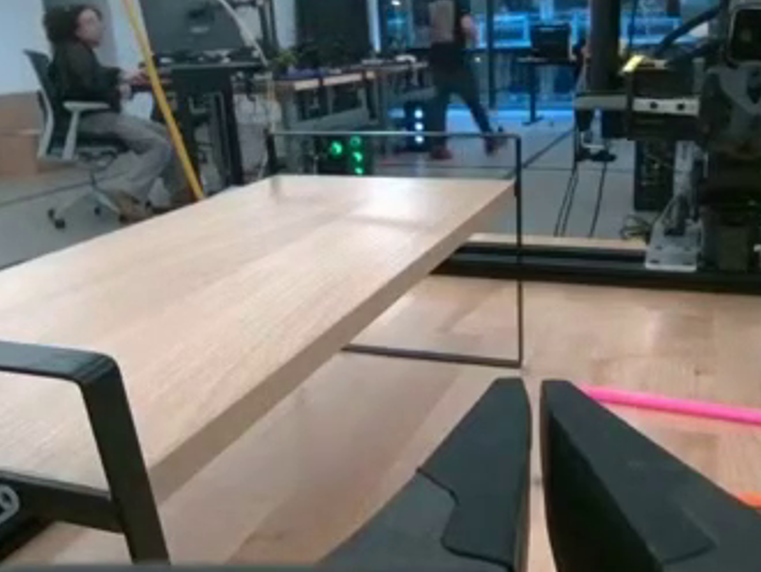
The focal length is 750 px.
**When the pink pencil @ <741, 418> is dragged toward the photo's centre, which side of it leads, left or right?**
Left.

**Where would you grab the pink pencil @ <741, 418>, its left or right side, to pull it out toward the nearest side edge of the image?**
Right.

